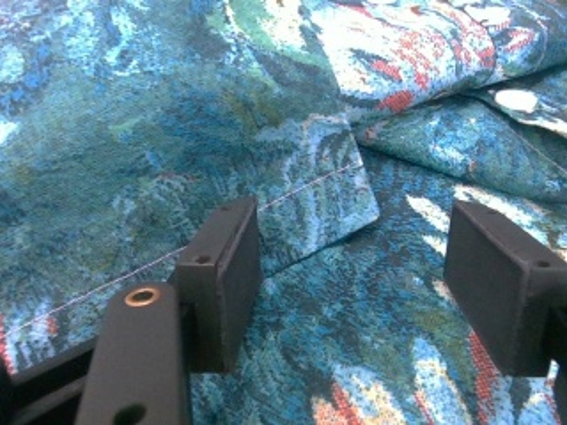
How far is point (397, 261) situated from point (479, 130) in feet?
0.176

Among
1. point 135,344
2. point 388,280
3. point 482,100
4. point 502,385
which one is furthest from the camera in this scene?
point 482,100

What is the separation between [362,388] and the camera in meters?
0.093

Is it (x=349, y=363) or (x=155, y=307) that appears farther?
(x=349, y=363)

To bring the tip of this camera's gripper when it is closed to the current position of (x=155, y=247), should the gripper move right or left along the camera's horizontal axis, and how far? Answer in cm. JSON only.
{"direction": "left", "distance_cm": 5.4}

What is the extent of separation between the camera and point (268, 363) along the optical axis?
0.324 feet

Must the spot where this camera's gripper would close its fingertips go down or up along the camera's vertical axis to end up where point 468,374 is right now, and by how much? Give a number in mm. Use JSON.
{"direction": "down", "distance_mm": 33}

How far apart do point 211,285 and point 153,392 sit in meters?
0.023

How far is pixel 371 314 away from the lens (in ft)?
0.335

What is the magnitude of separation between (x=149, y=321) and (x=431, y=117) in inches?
4.20

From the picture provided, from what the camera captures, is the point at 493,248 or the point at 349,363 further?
the point at 349,363

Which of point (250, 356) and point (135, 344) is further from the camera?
point (250, 356)

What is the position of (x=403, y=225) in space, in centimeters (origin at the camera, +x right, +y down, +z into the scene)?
(3.7, 0.4, 11.6)

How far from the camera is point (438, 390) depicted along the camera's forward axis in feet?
0.300

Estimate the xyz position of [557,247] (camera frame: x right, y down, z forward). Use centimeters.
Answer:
(7.9, 1.0, 10.4)

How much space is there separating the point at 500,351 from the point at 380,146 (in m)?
0.074

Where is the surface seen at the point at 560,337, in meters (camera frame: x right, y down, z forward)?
(0.049, 0.022, 0.063)

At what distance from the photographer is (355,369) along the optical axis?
96mm

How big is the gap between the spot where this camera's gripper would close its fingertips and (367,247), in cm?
0.6

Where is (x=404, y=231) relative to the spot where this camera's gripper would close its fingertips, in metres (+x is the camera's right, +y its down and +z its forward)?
(0.017, -0.002, 0.002)

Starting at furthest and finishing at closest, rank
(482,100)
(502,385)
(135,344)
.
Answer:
(482,100), (502,385), (135,344)

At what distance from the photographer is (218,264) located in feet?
0.242

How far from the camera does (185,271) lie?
0.073 metres

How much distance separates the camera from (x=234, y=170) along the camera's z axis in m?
0.116

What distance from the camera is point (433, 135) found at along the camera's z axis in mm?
123

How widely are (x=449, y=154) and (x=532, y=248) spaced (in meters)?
0.056

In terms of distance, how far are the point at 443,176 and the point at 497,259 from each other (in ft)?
0.182
